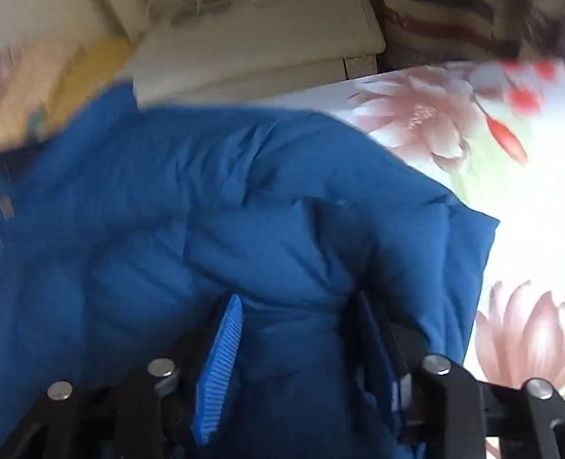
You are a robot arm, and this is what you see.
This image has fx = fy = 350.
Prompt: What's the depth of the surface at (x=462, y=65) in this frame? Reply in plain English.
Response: About 153 millimetres.

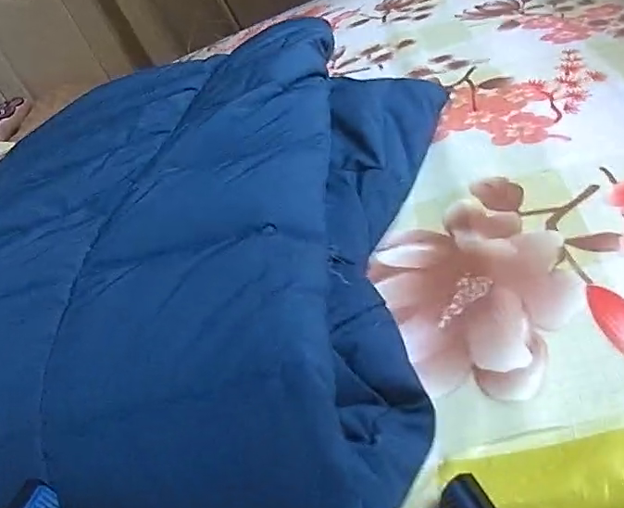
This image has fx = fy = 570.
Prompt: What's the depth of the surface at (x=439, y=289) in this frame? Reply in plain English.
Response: About 185 millimetres.

